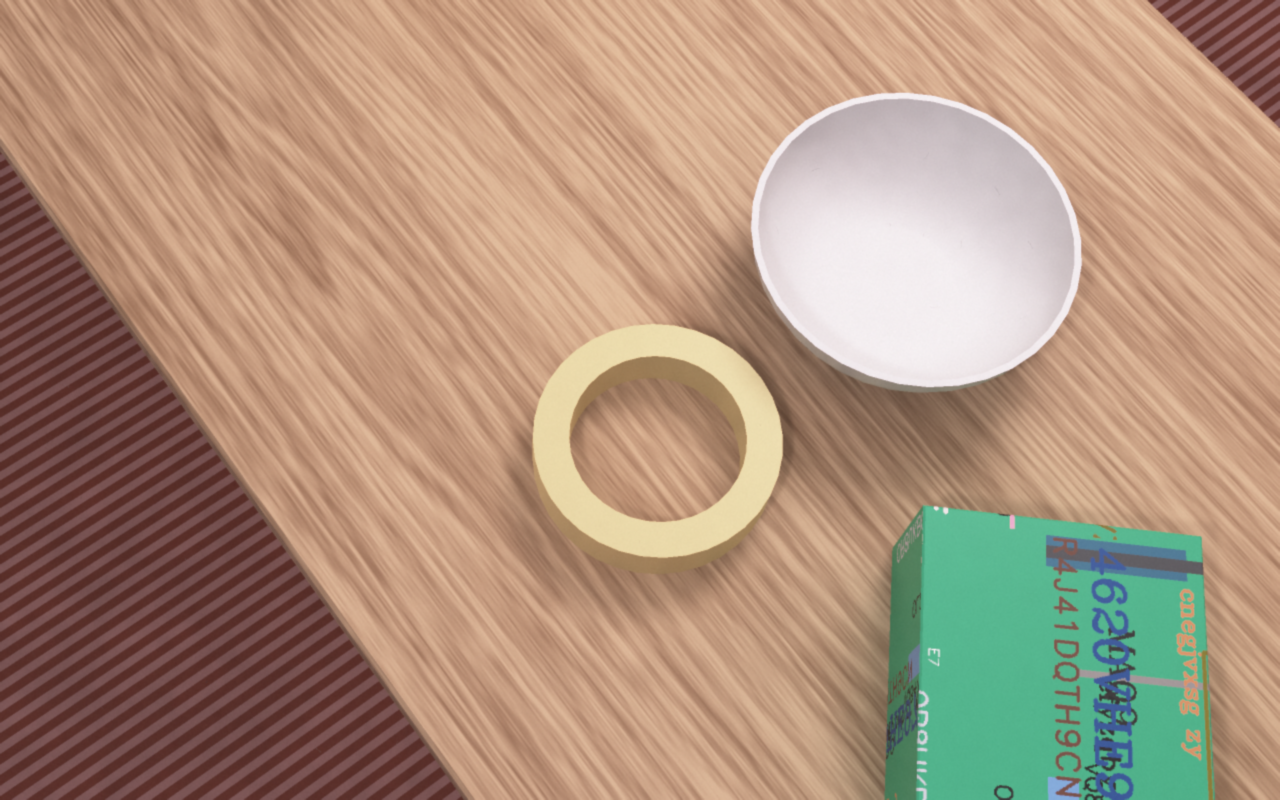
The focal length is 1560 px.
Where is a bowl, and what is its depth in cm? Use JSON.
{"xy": [915, 242], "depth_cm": 73.2}
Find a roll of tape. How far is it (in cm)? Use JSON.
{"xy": [690, 369], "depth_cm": 68.4}
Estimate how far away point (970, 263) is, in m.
0.73
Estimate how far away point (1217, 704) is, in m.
0.66
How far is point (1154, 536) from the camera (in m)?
0.62
